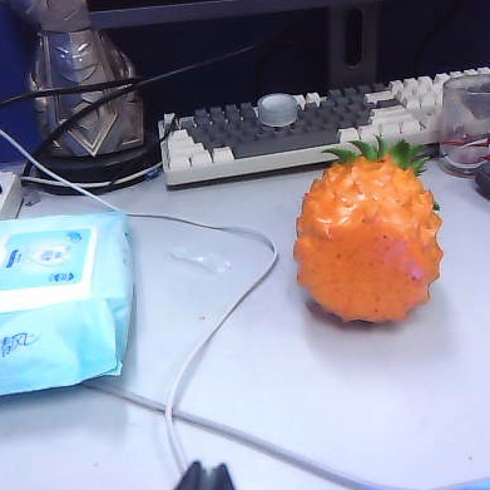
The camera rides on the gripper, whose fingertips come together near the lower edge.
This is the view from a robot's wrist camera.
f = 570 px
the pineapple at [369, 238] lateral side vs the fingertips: right
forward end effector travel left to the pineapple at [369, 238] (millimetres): 237
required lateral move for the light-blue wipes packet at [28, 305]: left
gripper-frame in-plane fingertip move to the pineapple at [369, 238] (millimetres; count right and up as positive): [70, -84]
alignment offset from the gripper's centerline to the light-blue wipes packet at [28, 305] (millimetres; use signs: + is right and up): [-138, -125]
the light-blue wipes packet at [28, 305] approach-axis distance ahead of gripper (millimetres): 224
